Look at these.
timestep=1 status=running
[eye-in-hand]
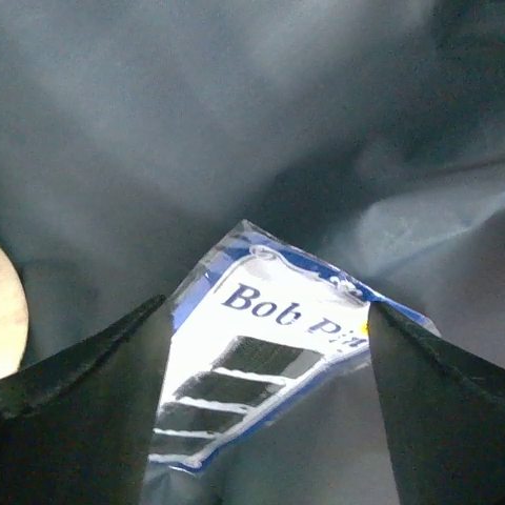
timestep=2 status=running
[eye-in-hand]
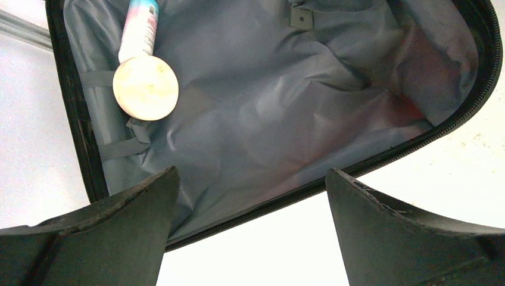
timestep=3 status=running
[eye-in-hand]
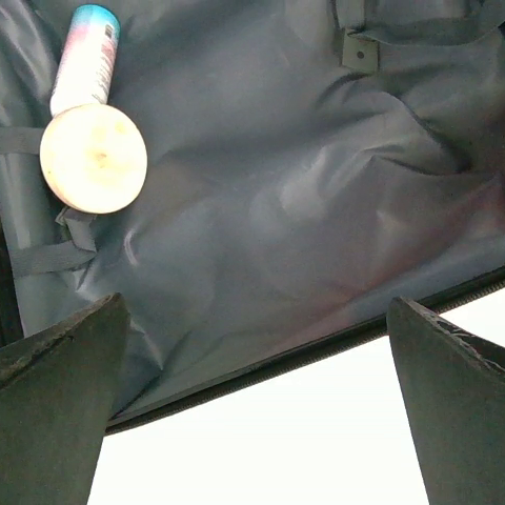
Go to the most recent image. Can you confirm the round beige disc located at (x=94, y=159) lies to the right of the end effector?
no
